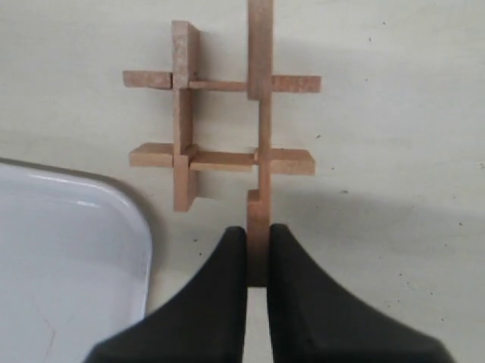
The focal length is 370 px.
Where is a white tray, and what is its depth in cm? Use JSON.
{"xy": [76, 238], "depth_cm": 18.4}
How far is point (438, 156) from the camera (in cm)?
16.9
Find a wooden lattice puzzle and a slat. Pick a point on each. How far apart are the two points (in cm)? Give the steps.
Wooden lattice puzzle: pixel (183, 155), depth ≈ 14.9 cm
Slat: pixel (152, 154), depth ≈ 14.9 cm
Difference in the image plane ≈ 1.2 cm
Depth difference = 14.9 − 14.9 = 0.0 cm
Total distance = √(difference in the image plane² + depth difference²) = √(1.2² + 0.0²) = 1.2 cm
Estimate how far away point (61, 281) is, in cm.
19.0
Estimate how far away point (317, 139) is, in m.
0.169
